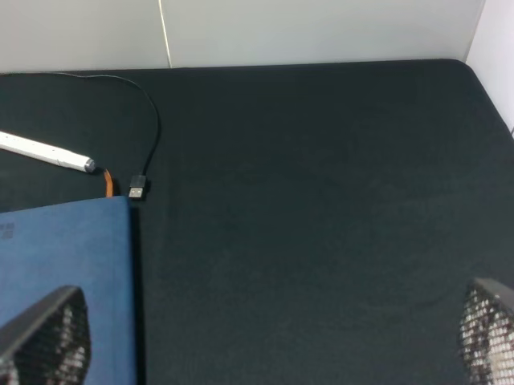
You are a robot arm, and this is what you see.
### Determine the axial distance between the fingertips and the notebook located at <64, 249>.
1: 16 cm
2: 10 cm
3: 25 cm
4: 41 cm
3: 25 cm

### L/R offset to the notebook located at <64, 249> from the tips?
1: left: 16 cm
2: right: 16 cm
1: left: 16 cm

